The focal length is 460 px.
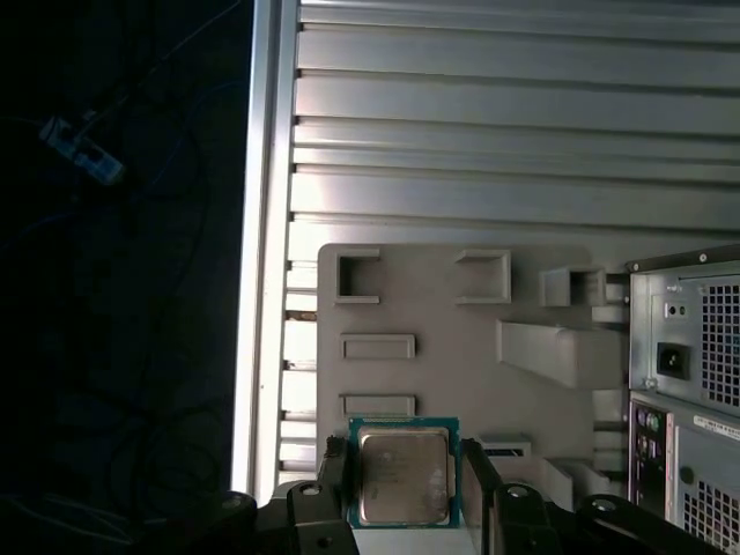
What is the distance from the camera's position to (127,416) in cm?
118.6

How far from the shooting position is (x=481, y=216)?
0.373 m

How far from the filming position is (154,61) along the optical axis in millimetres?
1231

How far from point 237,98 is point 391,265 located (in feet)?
3.511

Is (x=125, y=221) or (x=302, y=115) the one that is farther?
(x=125, y=221)

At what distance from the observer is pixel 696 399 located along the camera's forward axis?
305 millimetres

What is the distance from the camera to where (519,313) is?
36.2 cm

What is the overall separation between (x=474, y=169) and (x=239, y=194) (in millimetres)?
969

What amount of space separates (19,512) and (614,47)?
1591 millimetres

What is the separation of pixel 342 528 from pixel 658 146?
0.410 metres

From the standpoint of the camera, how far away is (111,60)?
4.024 feet

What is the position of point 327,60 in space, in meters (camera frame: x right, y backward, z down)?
(-0.035, -0.377, -0.185)

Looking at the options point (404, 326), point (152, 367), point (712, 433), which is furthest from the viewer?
point (152, 367)

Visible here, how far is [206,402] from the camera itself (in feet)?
3.926

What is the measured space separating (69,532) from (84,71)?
1227 mm

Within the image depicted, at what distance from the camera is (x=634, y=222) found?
37.4 centimetres

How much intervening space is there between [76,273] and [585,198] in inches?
49.23

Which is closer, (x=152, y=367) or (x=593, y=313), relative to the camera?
(x=593, y=313)

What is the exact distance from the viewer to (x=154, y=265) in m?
1.203

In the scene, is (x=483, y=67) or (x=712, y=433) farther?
(x=483, y=67)

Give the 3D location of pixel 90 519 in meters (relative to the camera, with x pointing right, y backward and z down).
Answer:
(-0.731, -1.184, 0.619)

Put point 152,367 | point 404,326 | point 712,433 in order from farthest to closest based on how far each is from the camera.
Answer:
point 152,367, point 404,326, point 712,433

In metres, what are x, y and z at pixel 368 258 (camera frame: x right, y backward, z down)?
(-0.001, -0.346, -0.019)
